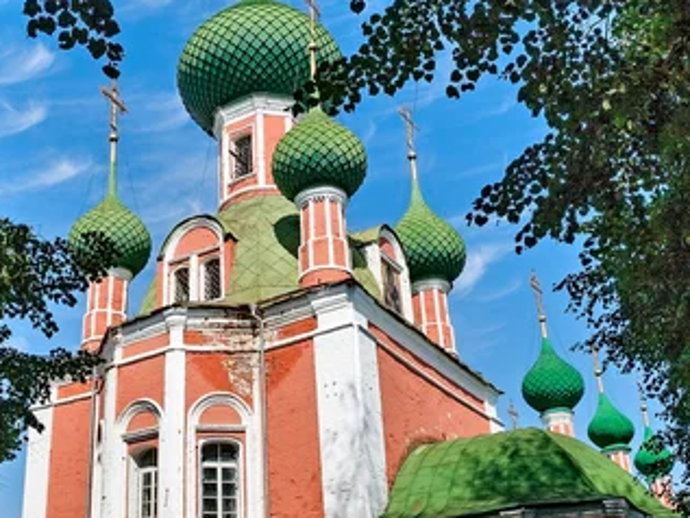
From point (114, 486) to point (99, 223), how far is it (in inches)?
247

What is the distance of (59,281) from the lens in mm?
8081

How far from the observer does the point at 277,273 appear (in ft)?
56.0

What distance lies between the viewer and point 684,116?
235 inches

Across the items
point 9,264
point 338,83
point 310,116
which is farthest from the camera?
point 310,116

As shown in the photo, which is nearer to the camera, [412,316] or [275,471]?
[275,471]

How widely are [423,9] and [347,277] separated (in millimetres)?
9952

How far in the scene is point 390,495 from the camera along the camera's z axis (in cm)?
1467

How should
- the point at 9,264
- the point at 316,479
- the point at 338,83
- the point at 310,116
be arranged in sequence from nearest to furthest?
1. the point at 338,83
2. the point at 9,264
3. the point at 316,479
4. the point at 310,116

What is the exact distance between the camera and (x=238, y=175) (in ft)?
65.0

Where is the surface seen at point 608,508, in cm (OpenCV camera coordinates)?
(354, 338, 1276)

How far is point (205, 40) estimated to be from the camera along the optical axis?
20130mm

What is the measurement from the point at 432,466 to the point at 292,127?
707cm

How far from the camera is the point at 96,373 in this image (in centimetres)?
1666

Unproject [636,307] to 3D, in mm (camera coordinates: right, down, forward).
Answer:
(3047, 527, 10062)

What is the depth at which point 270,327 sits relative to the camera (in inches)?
622

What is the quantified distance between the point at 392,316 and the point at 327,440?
2.87 metres

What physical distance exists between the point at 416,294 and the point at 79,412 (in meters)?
7.64

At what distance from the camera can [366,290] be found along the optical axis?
15913mm

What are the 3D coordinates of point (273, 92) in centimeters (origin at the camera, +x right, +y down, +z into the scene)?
(-156, -357, 1989)

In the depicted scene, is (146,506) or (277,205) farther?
(277,205)

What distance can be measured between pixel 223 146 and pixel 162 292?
4001 mm

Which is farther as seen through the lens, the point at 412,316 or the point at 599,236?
the point at 412,316
